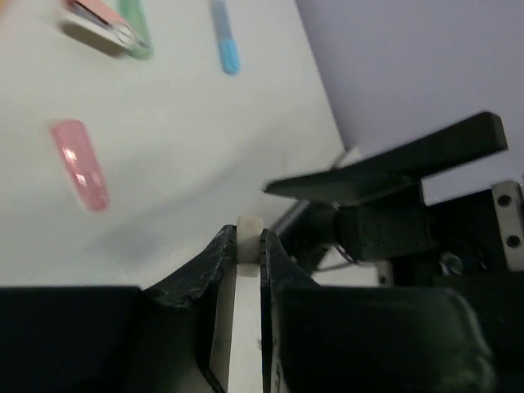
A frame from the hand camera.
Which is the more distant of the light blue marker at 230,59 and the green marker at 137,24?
light blue marker
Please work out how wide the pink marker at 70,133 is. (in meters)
0.028
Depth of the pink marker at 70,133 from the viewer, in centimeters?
29.0
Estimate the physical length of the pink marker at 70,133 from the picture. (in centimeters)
8.7
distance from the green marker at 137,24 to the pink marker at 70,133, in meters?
0.143
